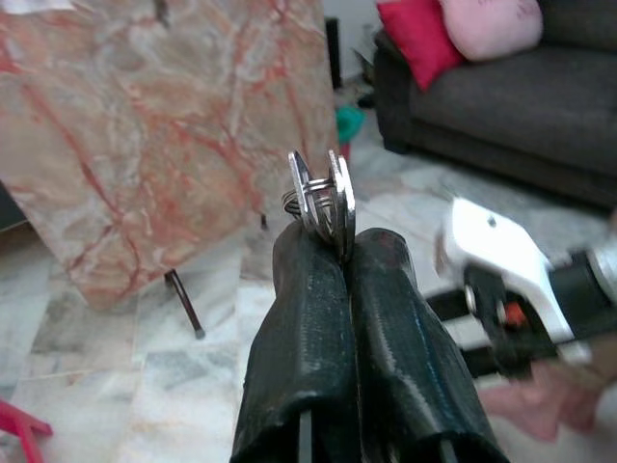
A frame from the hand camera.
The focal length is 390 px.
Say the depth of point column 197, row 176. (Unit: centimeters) about 97.9 centimeters
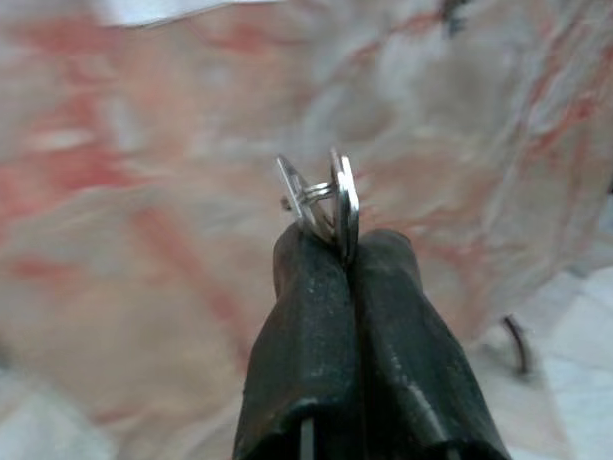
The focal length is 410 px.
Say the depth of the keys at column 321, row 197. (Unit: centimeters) about 8.6 centimeters
